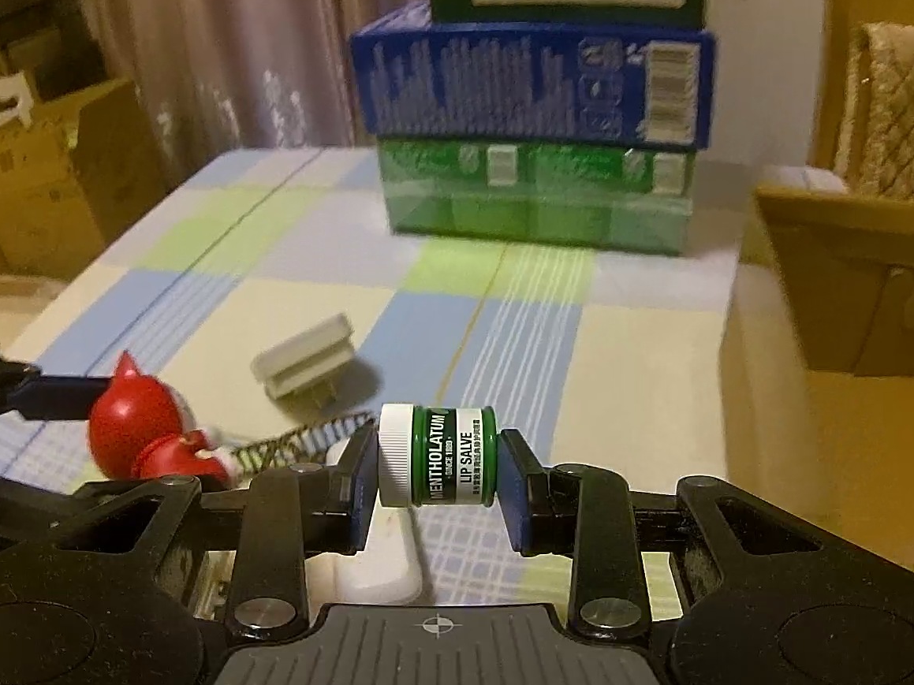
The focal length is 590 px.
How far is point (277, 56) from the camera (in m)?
1.52
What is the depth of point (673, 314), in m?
0.41
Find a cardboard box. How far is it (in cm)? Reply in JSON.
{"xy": [68, 181], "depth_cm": 101.7}
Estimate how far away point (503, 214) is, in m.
0.49
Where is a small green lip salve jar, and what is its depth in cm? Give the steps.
Pixel: (436, 455)
Endpoints: (437, 408), (437, 503)
Size in pixels = 503 - 408 = 95 px
Actual size ≈ 2.3 cm
Distance = focal length · actual size / size in pixels = 590 · 2.3 / 95 = 14.3 cm
